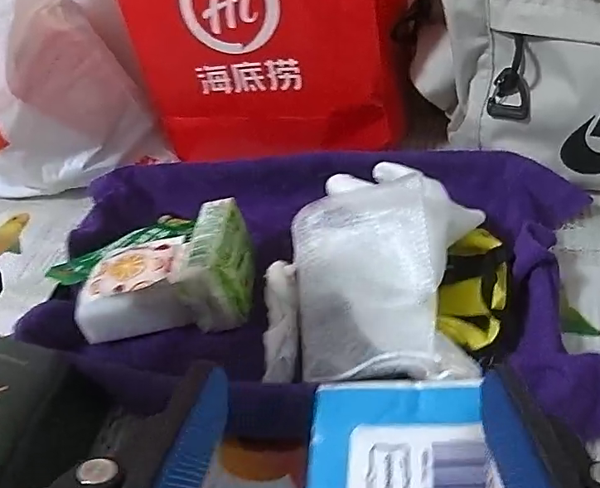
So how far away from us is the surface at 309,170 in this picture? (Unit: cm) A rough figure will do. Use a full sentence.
The depth of the surface at 309,170 is 40cm.
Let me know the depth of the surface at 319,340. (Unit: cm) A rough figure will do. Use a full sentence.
Looking through the camera, the surface at 319,340 is about 27cm away.
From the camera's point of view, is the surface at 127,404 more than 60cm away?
No.
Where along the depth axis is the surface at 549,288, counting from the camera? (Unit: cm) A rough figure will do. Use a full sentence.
Judging by eye, the surface at 549,288 is 27cm from the camera.
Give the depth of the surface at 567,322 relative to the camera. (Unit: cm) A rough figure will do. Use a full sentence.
The surface at 567,322 is at a depth of 29cm.
